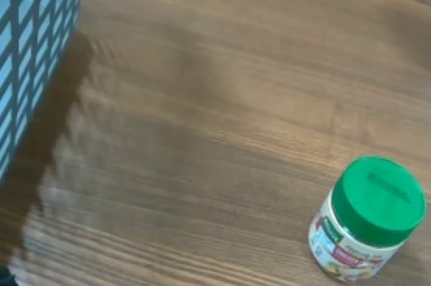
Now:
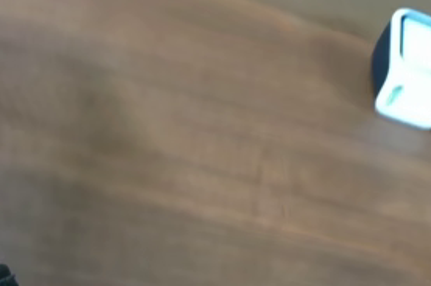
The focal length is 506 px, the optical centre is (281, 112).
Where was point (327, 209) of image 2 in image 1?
[392, 156]
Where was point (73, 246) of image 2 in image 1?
[181, 176]
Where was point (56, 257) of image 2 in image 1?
[169, 183]
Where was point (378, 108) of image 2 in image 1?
out of view
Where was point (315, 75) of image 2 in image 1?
[383, 40]
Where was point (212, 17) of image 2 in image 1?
out of view
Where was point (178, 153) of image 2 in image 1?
[261, 106]
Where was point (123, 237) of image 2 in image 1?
[219, 171]
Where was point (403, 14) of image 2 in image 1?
out of view
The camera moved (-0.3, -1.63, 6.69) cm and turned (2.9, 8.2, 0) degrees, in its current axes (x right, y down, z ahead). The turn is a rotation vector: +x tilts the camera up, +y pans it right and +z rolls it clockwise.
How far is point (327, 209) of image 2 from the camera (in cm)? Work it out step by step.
Same point in image 1: (392, 156)
Lens distortion: small
Without the rotation = (392, 156) rotated by (-2.9, -8.2, 0) degrees = (318, 181)
Shift in y = 181 - 209 = -28 px
Pixels from centre = 181 - 112 = 69 px
Depth = (focal length * move down - pixels from centre * move ahead) / shift = (506 * (-1.63) - 69 * 6.69) / (-28) = (-824.78 - 461.61) / (-28) = -1286.39 / (-28) = 45.9 cm
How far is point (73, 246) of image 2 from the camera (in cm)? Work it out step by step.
Same point in image 1: (181, 176)
Lens distortion: small
Without the rotation = (181, 176) rotated by (-2.9, -8.2, 0) degrees = (102, 205)
Shift in y = 205 - 246 = -41 px
Pixels from centre = 205 - 112 = 93 px
Depth = (focal length * move down - pixels from centre * move ahead) / shift = (506 * (-1.63) - 93 * 6.69) / (-41) = (-824.78 - 622.17) / (-41) = -1446.95 / (-41) = 35.3 cm
